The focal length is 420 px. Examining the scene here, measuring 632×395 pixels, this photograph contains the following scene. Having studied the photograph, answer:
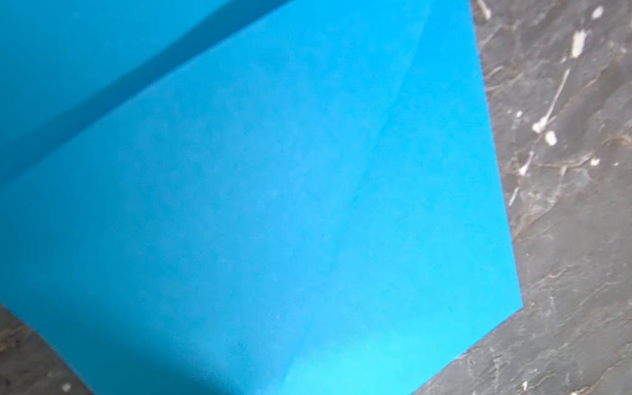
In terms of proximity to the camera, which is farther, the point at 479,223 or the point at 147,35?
the point at 479,223

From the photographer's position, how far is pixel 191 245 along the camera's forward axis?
7.2 centimetres

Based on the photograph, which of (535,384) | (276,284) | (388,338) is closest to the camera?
(276,284)

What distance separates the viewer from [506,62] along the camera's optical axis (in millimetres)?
102

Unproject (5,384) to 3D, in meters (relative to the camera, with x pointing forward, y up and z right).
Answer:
(0.063, -0.030, -0.053)

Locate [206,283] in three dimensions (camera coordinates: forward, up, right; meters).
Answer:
(0.076, -0.015, -0.021)

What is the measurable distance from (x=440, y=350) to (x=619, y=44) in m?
0.083

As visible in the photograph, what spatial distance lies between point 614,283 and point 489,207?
0.073m

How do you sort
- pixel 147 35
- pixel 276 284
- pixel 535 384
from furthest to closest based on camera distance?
pixel 535 384, pixel 276 284, pixel 147 35

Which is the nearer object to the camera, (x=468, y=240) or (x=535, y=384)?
(x=468, y=240)

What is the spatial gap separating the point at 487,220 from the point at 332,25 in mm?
64

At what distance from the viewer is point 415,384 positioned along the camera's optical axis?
0.391 feet

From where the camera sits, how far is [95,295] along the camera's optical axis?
0.065 metres

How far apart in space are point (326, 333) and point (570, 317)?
0.093 m

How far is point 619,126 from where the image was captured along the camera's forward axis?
0.427 feet

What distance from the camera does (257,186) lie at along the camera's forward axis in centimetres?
7.6

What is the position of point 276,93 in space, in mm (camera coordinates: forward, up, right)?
(73, 17, -7)

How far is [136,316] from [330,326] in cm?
4.4

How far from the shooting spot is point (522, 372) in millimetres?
145

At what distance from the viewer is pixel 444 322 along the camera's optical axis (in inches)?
4.63

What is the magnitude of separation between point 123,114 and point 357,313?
0.066 meters

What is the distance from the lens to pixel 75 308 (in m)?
0.064

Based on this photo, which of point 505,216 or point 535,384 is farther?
point 535,384
